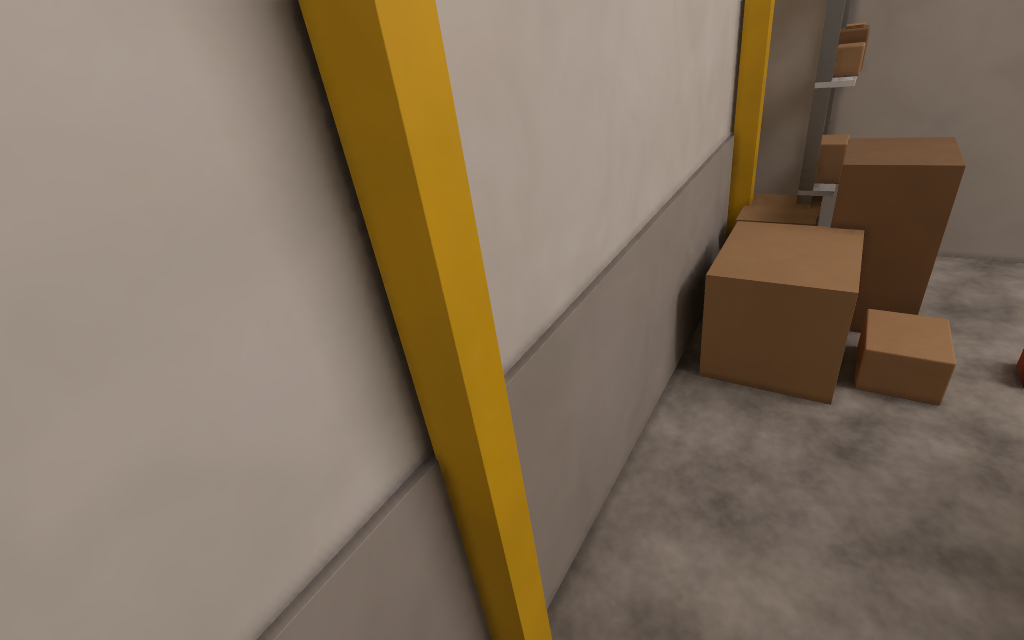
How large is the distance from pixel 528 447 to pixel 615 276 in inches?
24.56

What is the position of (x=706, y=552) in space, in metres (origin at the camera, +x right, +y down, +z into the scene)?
(0.647, 0.773, 1.652)

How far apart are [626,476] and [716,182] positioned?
1576mm

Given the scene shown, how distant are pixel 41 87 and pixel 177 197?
130 mm

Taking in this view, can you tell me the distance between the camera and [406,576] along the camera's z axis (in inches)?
36.25

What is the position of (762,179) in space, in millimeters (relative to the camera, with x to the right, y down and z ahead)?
(1708, -958, 3388)

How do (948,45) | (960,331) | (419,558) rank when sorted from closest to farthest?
(419,558)
(960,331)
(948,45)

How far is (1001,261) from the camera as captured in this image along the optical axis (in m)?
2.930

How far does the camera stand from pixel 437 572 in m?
1.005

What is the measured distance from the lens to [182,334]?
54.6cm

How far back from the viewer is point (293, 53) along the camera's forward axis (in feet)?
1.959

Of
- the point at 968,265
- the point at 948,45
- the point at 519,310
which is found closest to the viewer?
the point at 519,310

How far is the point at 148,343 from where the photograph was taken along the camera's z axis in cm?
52.0

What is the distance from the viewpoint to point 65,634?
19.75 inches

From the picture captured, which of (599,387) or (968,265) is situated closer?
(599,387)

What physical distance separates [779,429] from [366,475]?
1845mm

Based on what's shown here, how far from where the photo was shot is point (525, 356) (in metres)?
1.194

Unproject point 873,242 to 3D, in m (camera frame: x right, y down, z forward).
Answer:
(1.678, -0.360, 2.307)

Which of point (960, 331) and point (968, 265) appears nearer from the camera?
point (960, 331)

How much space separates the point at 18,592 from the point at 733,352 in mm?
2324

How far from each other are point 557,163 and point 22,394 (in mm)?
1018

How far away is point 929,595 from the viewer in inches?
57.00

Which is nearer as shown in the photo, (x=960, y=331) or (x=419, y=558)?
(x=419, y=558)
